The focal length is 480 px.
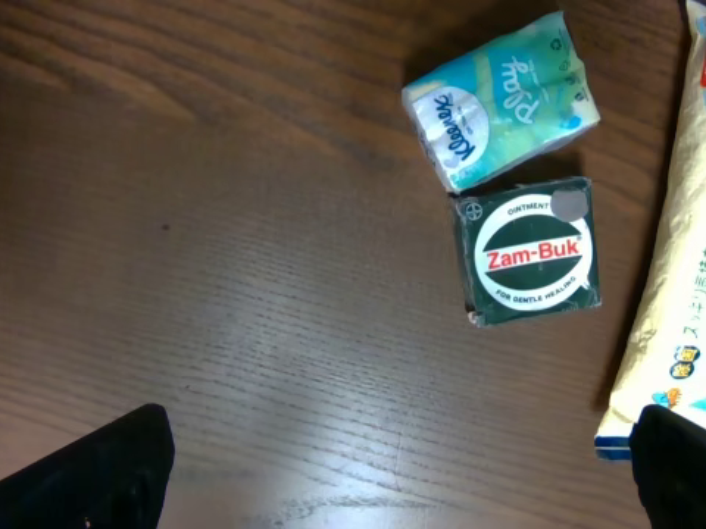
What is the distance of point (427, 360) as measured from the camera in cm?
25.6

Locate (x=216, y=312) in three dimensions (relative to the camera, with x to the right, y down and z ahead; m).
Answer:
(-0.070, 0.025, 0.258)

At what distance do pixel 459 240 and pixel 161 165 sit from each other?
0.151 metres

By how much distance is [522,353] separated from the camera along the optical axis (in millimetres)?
252

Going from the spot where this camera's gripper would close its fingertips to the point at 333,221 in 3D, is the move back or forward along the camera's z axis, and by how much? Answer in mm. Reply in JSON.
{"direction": "forward", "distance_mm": 150}

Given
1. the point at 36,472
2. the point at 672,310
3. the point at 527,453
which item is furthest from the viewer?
the point at 527,453

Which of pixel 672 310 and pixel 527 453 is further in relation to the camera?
pixel 527 453

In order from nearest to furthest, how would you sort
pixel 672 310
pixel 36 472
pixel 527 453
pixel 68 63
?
pixel 36 472
pixel 672 310
pixel 68 63
pixel 527 453

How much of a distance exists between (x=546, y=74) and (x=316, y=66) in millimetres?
106

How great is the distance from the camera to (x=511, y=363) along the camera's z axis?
25.4 cm

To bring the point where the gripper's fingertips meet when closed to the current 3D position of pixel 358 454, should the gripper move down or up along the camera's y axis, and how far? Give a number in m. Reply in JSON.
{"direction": "down", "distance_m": 0.073}

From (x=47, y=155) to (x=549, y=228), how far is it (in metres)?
0.245

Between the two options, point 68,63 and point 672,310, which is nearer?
point 672,310

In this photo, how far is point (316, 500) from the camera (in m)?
0.276

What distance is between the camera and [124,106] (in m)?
0.240

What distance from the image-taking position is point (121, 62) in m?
0.236

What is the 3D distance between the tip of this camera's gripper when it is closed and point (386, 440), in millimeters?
184

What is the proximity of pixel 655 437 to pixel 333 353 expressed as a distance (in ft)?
0.621

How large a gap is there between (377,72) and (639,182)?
0.144 m

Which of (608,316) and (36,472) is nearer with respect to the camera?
(36,472)

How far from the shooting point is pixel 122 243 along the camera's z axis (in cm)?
25.4

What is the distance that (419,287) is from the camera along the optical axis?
249mm

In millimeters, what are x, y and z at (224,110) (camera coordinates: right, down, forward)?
(-62, -74, 238)

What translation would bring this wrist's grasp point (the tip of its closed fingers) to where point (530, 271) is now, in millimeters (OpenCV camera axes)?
(75, -31, 124)

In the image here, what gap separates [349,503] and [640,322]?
188 millimetres

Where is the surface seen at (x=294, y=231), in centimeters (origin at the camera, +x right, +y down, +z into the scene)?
(-2.9, -1.7, 24.7)

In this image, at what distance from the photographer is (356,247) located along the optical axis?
24.7cm
